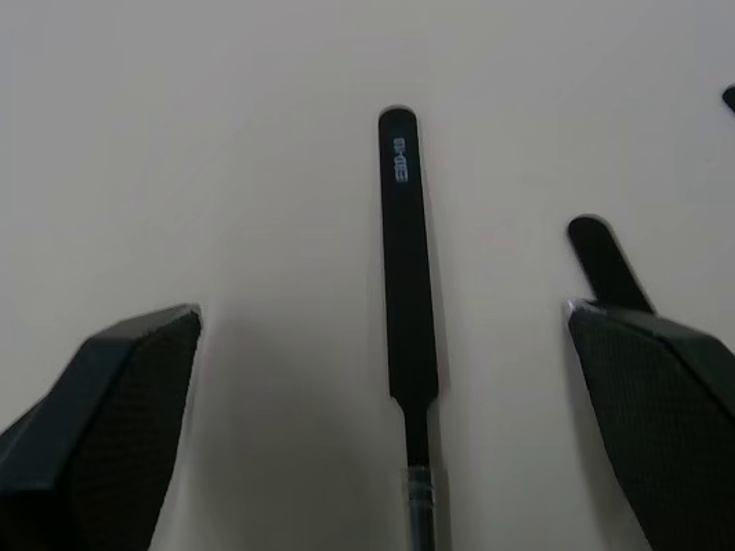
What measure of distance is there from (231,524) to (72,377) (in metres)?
0.04

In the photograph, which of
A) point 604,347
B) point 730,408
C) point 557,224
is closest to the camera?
point 730,408

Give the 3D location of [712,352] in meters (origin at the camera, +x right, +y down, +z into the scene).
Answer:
(0.043, 0.010, 0.070)

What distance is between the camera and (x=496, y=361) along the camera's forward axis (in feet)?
0.34

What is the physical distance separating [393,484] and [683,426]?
0.150ft

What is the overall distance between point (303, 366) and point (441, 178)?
5.1cm

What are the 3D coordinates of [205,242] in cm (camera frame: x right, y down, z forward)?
(-3.4, -0.7, 11.4)

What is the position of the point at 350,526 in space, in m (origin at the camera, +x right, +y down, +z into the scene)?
(-0.003, 0.042, 0.090)

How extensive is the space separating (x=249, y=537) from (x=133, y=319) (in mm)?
41

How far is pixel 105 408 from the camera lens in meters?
0.06

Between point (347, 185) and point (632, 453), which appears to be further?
point (347, 185)

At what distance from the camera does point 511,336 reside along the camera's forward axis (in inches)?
4.13

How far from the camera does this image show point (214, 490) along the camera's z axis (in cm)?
9.3

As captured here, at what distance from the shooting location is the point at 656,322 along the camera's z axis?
81 millimetres

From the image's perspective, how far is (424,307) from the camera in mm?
104

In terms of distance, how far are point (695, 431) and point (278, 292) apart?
0.239 feet

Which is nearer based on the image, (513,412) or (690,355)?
(690,355)

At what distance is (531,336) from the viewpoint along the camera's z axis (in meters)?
0.10

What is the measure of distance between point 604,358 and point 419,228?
0.141ft

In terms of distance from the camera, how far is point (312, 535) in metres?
0.09

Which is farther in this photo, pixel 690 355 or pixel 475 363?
pixel 475 363

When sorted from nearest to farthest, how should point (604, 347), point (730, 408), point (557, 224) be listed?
point (730, 408)
point (604, 347)
point (557, 224)

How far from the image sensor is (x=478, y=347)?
0.341 feet
